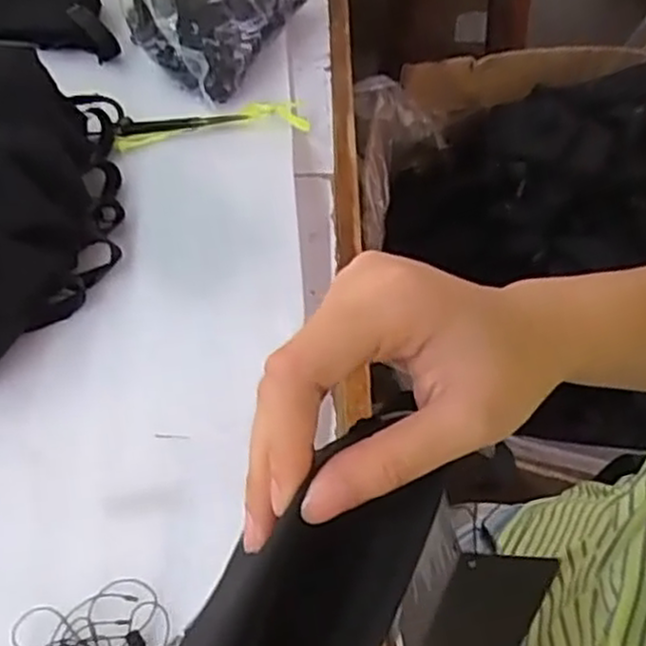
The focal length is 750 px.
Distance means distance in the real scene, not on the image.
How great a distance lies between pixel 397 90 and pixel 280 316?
564 millimetres

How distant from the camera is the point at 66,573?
0.404 m

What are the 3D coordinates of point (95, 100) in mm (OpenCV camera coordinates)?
(-170, -166, 601)

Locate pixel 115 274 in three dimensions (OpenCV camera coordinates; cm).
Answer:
(-13.8, -3.0, 52.2)

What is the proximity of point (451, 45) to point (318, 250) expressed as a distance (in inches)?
61.42

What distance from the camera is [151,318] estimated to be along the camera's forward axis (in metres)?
0.503

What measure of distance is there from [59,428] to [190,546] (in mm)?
111

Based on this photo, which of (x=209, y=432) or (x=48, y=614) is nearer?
(x=48, y=614)

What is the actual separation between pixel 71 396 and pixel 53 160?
0.158 m

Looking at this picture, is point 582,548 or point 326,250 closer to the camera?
point 582,548

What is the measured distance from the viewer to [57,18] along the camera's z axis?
66.7 centimetres

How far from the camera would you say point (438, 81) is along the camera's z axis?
989 millimetres

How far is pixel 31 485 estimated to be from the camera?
0.434m

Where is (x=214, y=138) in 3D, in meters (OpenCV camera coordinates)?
(-0.082, -0.140, 0.604)

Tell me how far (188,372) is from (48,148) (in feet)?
0.572

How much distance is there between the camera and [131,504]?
0.431 metres

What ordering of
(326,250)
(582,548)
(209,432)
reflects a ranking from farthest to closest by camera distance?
(326,250) → (209,432) → (582,548)

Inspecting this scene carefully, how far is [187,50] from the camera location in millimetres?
624

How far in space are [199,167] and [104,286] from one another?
0.126 metres

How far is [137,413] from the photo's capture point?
46.2 cm

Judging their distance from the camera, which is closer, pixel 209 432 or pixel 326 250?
pixel 209 432

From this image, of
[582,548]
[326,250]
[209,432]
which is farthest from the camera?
[326,250]

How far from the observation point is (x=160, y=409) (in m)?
0.463
